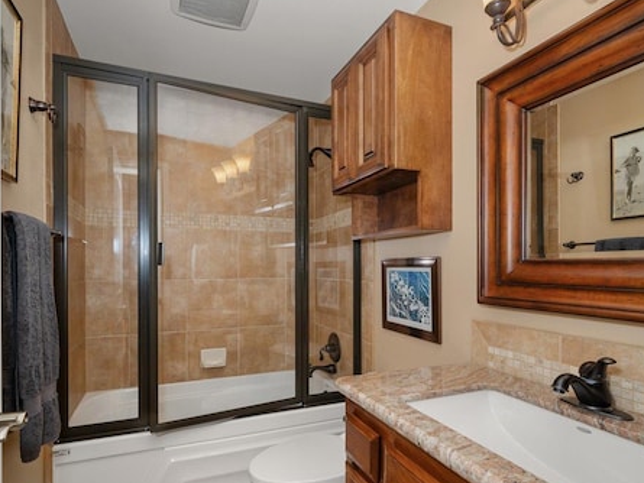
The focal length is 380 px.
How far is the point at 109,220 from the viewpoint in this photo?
2015 millimetres

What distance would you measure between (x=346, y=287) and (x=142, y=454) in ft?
4.63

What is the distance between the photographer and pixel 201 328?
2.39 metres

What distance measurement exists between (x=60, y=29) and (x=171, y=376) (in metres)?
1.84

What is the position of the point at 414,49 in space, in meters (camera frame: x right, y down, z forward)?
(0.35, -0.74, 1.57)

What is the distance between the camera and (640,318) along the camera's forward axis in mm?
949

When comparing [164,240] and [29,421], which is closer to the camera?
[29,421]

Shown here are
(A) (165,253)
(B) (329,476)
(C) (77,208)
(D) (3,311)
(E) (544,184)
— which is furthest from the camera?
(A) (165,253)

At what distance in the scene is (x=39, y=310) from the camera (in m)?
1.11

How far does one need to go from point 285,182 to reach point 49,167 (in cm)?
127

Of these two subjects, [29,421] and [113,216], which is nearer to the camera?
[29,421]

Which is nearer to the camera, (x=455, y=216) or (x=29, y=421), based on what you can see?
(x=29, y=421)

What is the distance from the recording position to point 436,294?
5.40 ft

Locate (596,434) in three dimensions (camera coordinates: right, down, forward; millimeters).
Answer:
(650, 462, 912)

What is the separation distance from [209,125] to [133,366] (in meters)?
1.50

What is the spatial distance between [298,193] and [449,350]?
1267mm

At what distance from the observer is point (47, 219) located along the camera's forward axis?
157 centimetres

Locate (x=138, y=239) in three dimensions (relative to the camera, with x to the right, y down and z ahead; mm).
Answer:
(-960, -6, 1949)

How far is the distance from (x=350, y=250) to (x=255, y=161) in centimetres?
88

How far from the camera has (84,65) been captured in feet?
5.97

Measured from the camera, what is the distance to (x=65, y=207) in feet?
5.67

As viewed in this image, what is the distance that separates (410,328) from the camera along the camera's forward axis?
1817 mm

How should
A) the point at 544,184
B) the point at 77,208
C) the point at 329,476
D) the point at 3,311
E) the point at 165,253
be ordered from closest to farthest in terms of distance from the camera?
the point at 3,311 < the point at 544,184 < the point at 329,476 < the point at 77,208 < the point at 165,253
